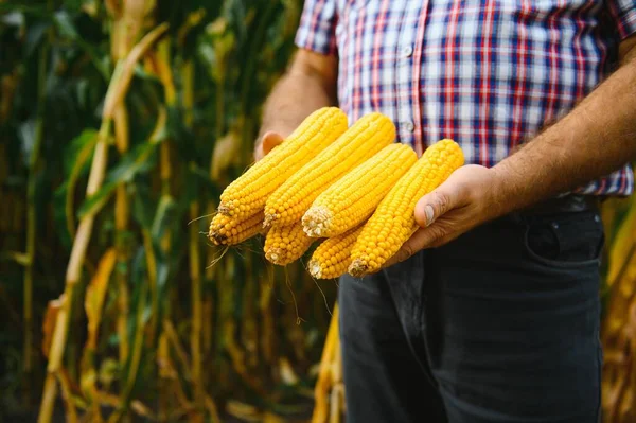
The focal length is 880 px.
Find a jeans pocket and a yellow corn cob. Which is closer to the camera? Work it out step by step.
Jeans pocket: at (565, 239), depth ≈ 113.1 cm
Yellow corn cob: at (402, 208), depth ≈ 99.1 cm
Comparison: 99.1 < 113.1
Answer: yellow corn cob
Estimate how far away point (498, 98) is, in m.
1.125
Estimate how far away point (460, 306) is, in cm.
117.1
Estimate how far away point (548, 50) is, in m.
1.109
